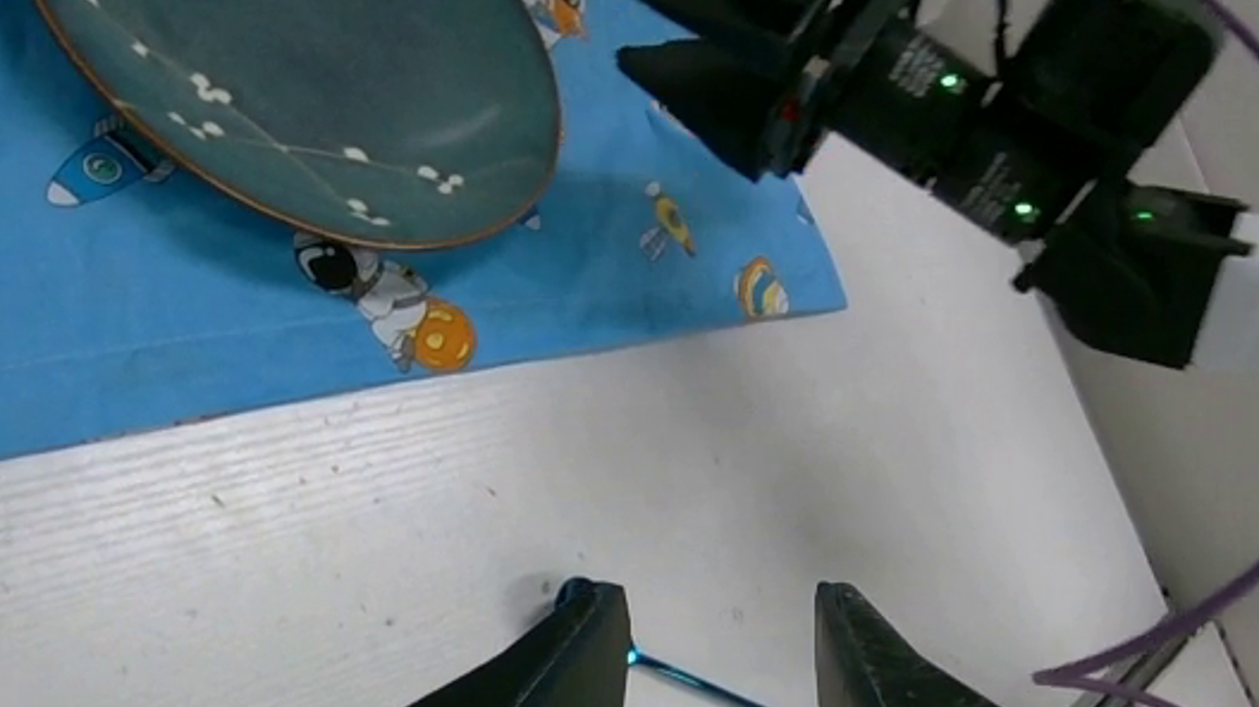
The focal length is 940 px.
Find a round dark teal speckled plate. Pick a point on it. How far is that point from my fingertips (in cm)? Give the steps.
Where the fingertips would meet: pixel (715, 598), depth ~ 14.9 cm
Round dark teal speckled plate: pixel (345, 65), depth ~ 40.6 cm
Ahead = object depth - fingertip depth = 40.6 - 14.9 = 25.7 cm
Right of the fingertips ~ -17.3 cm
Down from the fingertips ~ -20.5 cm
Straight-line distance = sqrt(ahead**2 + right**2 + down**2) = sqrt(25.7**2 + (-17.3)**2 + (-20.5)**2) = 37.1 cm
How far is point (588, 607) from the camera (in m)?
0.129
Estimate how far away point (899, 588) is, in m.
0.565
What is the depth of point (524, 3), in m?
0.464
